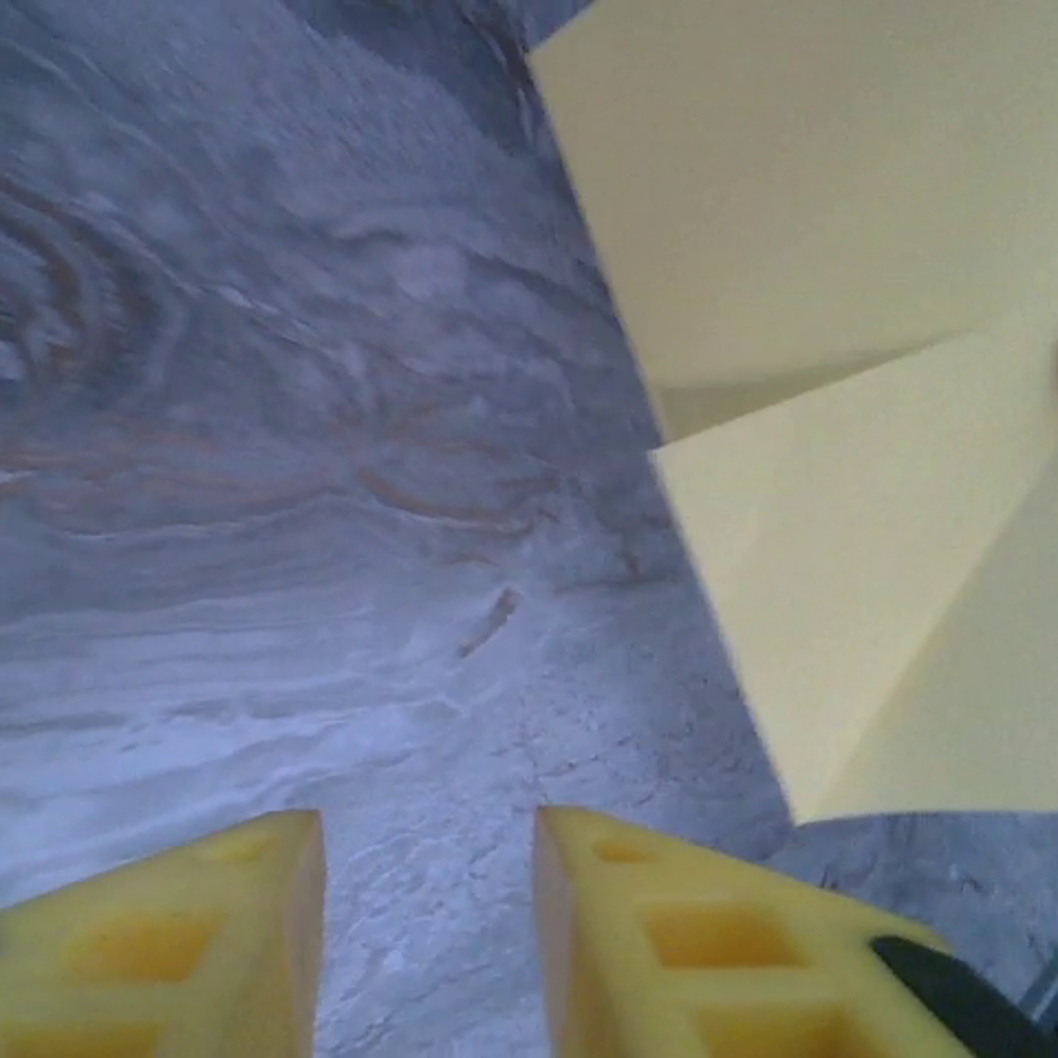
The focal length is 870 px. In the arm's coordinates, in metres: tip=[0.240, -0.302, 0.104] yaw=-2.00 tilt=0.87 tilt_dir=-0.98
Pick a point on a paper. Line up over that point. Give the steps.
Paper: at (843, 331)
Where the gripper would land: (177, 814)
Gap right in the image ≈ 0.108 m
Gap up in the image ≈ 0.097 m
Image right, in the arm's axes = (cos(yaw), sin(yaw)) = (cos(-2.00), sin(-2.00)) = (-0.416, -0.909)
Image up, in the arm's axes = (-sin(yaw), cos(yaw)) = (0.909, -0.416)
Move = gap right × image right + gap up × image up = 0.108 × (-0.416, -0.909) + 0.097 × (0.909, -0.416) = (0.043, -0.139) m
New position = tip + move = (0.240, -0.302) + (0.043, -0.139) = (0.283, -0.441) m
Distance to move = √(0.043² + (-0.139)²) = 0.145 m
Lined up before moving (within 0.02 m)? 0.145 ≥ 0.02, so no
